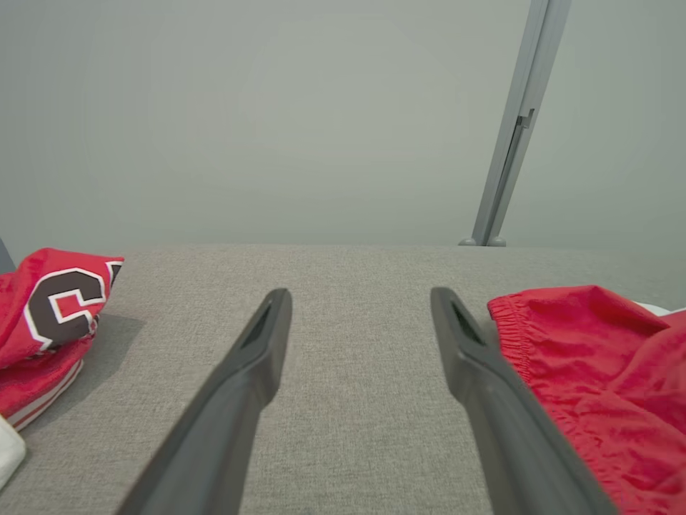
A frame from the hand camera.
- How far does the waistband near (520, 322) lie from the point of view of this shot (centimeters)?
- 24.1 cm or so.
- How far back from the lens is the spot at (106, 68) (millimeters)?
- Around 569 mm.
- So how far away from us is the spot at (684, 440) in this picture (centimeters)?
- About 15.5 cm.
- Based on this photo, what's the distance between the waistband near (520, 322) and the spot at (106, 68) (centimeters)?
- approx 68.5 cm
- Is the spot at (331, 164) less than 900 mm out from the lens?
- yes
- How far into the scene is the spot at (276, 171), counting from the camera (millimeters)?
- It's roughly 659 mm from the lens.
